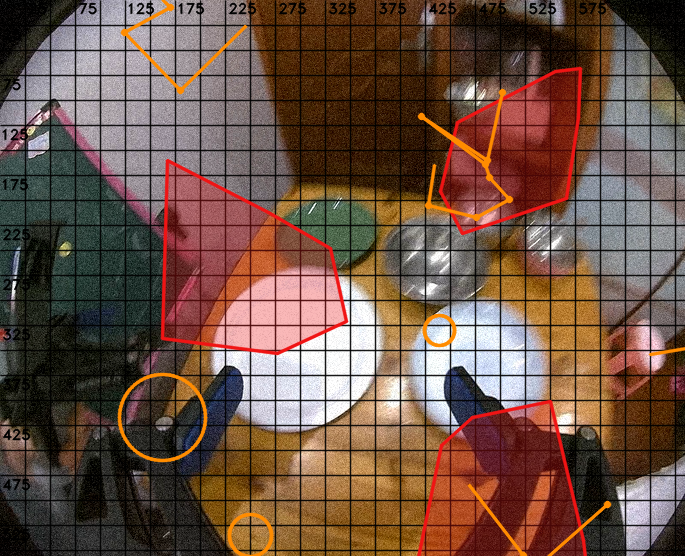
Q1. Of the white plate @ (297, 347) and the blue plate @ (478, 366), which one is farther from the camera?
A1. The white plate

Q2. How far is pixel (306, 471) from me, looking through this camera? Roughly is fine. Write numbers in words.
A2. Twenty-five centimetres

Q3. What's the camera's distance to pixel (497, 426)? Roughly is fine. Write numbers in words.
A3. Seven centimetres

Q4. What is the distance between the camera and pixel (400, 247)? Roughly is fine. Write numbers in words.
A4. Thirty-eight centimetres

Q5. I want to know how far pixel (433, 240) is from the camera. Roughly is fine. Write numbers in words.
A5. Thirty-eight centimetres

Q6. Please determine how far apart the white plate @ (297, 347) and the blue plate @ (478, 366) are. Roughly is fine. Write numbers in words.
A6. Twenty-four centimetres

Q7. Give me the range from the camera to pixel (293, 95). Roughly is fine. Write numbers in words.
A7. One hundred eight centimetres

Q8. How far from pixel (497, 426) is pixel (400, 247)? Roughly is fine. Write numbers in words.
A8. Thirty-three centimetres

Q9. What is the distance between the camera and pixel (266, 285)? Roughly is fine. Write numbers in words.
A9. Thirty-eight centimetres

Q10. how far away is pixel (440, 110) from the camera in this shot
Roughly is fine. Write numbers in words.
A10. Ninety-four centimetres

